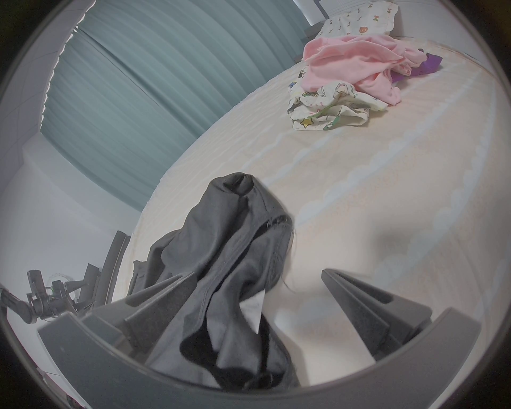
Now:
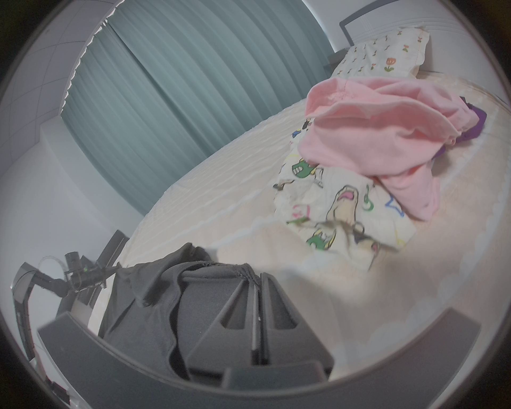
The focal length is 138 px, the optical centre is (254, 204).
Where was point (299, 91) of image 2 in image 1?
[281, 65]
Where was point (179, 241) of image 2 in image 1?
[202, 186]
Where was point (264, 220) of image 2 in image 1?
[286, 133]
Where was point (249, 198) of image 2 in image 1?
[265, 131]
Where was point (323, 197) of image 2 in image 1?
[326, 99]
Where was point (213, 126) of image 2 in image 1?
[200, 107]
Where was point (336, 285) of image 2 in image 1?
[352, 137]
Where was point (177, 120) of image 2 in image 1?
[162, 107]
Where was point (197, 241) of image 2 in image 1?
[225, 173]
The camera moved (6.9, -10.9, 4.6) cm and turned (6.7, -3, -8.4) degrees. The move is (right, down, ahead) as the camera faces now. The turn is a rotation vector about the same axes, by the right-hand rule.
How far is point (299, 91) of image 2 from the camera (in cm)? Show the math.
Same point in image 1: (281, 65)
Lens distortion: too large to triangulate
Depth: about 103.2 cm
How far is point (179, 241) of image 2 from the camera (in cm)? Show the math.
Same point in image 1: (202, 186)
Lens distortion: too large to triangulate
Depth: about 28.8 cm
